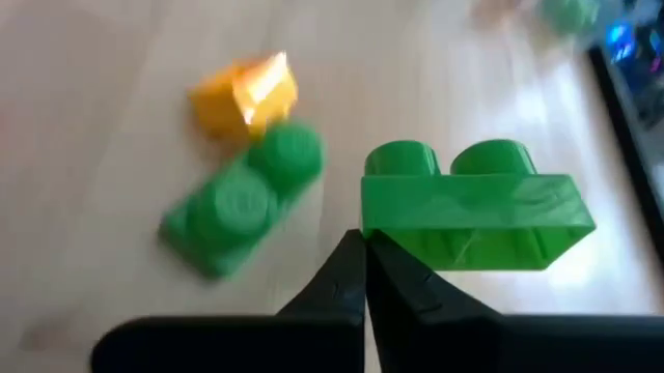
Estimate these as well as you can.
Query: Note to self: check how much farther the yellow-orange block at 244,93 is from the camera than the green two-stud brick at 472,207.
(A) 2.4 inches
(B) 0.2 inches
(C) 1.1 inches
(D) 0.5 inches
Result: C
Query: checking depth order, pixel 66,130 or pixel 333,131 nearer the camera?
(A) pixel 333,131
(B) pixel 66,130
Result: B
Query: Depth to pixel 201,138, please.
(A) 3.0 inches
(B) 6.0 inches
Result: B
Query: Estimate the distance between the camera and pixel 97,154.
(A) 20.4 inches
(B) 2.5 inches
(C) 10.2 inches
(D) 5.1 inches
Result: D
Query: Report the point-to-point distance between the yellow-orange block at 244,93 and pixel 97,154.
(A) 1.1 inches
(B) 2.4 inches
Result: B
